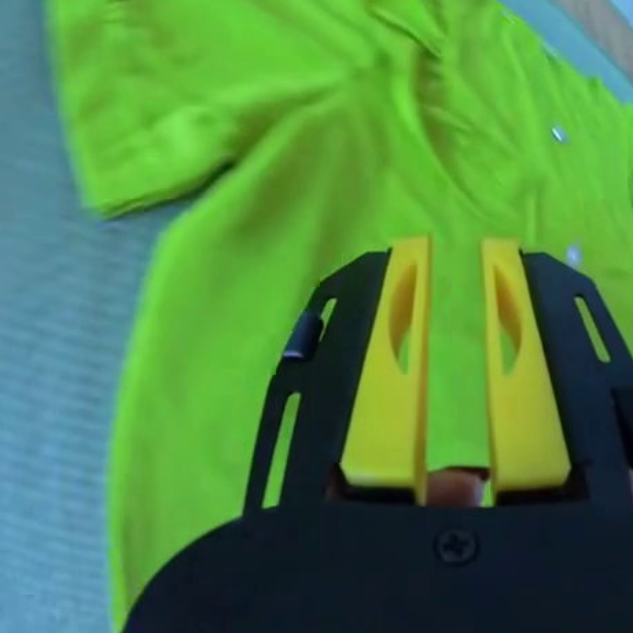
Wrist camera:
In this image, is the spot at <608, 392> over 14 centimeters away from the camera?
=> No
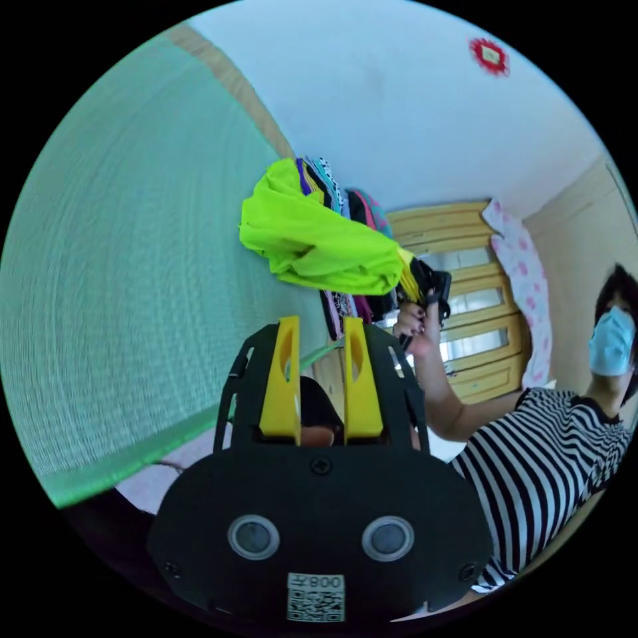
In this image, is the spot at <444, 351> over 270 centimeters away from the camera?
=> No
